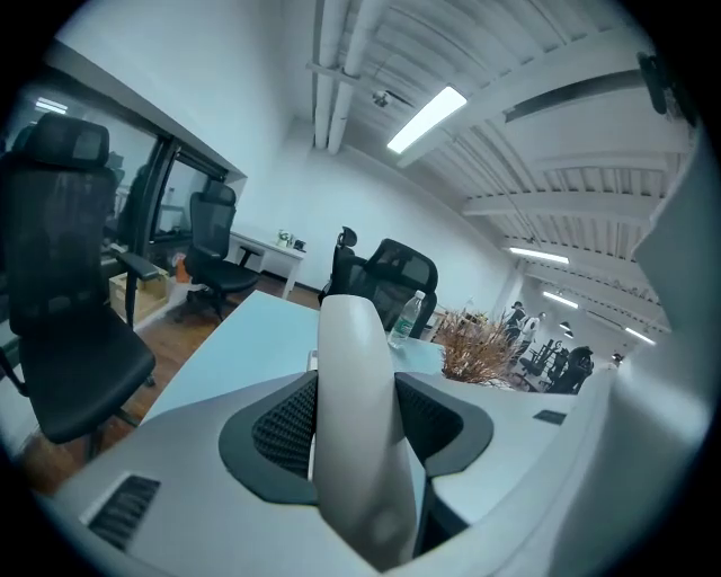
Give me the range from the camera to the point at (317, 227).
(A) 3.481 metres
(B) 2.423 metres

(B)

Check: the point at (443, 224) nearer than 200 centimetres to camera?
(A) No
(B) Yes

(A)

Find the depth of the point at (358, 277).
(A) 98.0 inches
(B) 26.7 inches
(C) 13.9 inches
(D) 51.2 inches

(B)

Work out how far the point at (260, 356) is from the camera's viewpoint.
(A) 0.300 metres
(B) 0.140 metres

(A)

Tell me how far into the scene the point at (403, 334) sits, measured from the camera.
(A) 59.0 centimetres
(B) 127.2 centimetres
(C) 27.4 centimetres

(A)

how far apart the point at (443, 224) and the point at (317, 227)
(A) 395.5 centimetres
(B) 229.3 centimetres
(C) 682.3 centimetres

(B)

